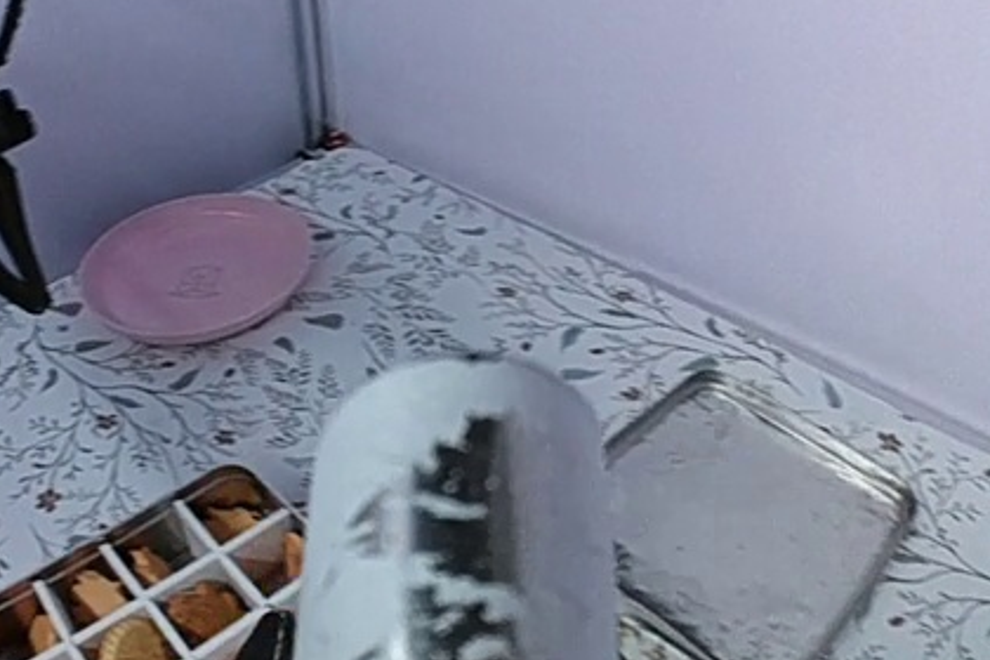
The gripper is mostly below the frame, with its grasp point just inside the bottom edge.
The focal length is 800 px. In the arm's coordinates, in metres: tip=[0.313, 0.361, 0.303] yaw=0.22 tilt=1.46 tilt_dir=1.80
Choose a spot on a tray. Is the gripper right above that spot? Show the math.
Tray: pixel (760, 529)
Spot straight below the gripper: (425, 640)
Offset right in the picture ≈ 0.186 m
Offset up in the picture ≈ 0.214 m
Picture right, in the arm's axes = (cos(yaw), sin(yaw)) = (cos(0.22), sin(0.22)) = (0.976, 0.218)
Picture up, in the arm's axes = (-sin(yaw), cos(yaw)) = (-0.218, 0.976)
Move = offset right × picture right + offset up × picture up = 0.186 × (0.976, 0.218) + 0.214 × (-0.218, 0.976) = (0.135, 0.249) m
Target = tip + move = (0.313, 0.361) + (0.135, 0.249) = (0.448, 0.610) m
Distance to move = √(0.135² + 0.249²) = 0.283 m
Lined up (within 0.02 m)? 0.283 ≥ 0.02, so no
